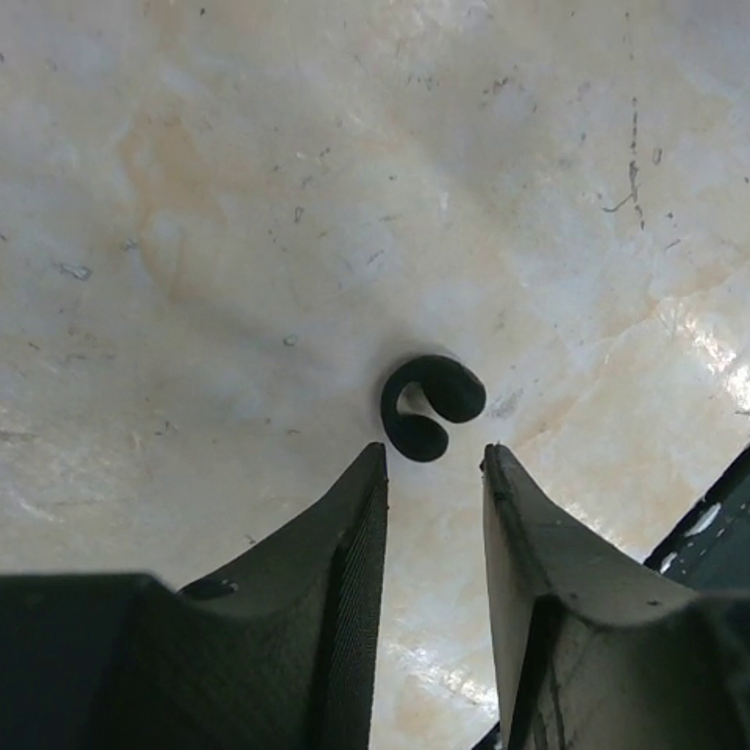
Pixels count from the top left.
What's the along-axis gap between the gripper tips and the tiny black earbud? (Unit: mm) Answer: 27
How much lateral travel brings the tool tip in line with the tiny black earbud? (Unit: mm) Answer: right by 4
